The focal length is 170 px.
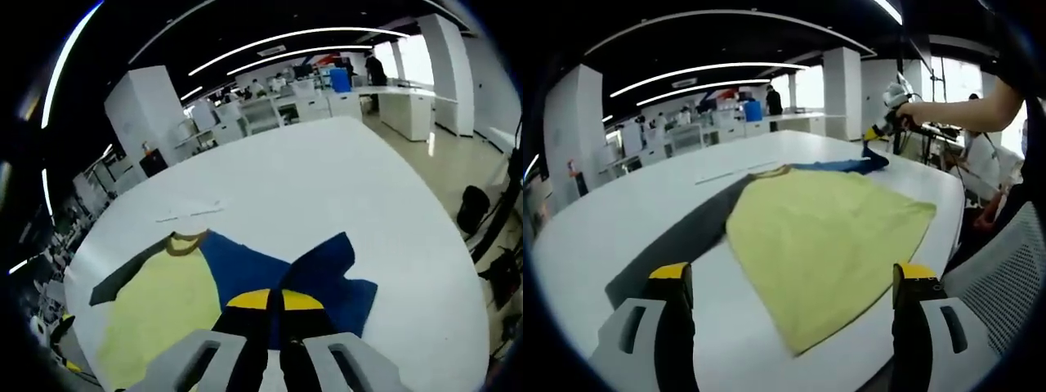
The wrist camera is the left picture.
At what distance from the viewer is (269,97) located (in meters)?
1.775

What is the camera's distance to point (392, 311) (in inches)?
5.36

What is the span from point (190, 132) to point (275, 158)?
240.2 cm

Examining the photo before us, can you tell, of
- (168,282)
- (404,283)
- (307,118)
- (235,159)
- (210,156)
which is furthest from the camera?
(307,118)

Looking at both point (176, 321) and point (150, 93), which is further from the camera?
point (150, 93)

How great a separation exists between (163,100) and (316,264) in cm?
372.4

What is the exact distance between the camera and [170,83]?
241.5 cm

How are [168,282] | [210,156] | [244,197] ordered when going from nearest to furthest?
[168,282] → [244,197] → [210,156]

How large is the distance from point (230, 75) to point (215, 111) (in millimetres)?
3879

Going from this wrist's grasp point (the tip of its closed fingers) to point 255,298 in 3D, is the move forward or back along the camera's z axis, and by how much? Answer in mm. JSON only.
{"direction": "back", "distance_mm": 37}

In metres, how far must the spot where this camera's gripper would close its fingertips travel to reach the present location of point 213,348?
0.084

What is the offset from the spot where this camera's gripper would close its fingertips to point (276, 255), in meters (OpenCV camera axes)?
(-0.004, 0.014, 0.132)

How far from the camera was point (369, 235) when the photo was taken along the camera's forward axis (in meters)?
0.227

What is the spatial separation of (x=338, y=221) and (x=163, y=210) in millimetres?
549

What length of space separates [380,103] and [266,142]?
303.1cm

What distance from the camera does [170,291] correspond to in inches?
9.45

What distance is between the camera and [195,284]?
0.788ft

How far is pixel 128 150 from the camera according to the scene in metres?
2.381

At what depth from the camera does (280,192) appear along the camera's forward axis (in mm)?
375

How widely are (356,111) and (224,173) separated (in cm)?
199.7

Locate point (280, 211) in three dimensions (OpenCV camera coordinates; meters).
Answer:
(0.017, 0.004, 0.331)

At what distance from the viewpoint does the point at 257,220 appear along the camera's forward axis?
13.03 inches

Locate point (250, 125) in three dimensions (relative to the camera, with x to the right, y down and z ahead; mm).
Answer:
(-264, -1097, 2044)

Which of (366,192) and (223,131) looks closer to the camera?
(366,192)

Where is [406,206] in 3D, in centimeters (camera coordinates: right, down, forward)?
(23.7, -0.7, 23.5)

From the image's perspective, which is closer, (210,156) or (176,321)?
(176,321)

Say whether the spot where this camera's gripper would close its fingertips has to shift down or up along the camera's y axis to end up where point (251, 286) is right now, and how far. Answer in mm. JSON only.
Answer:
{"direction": "down", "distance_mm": 50}
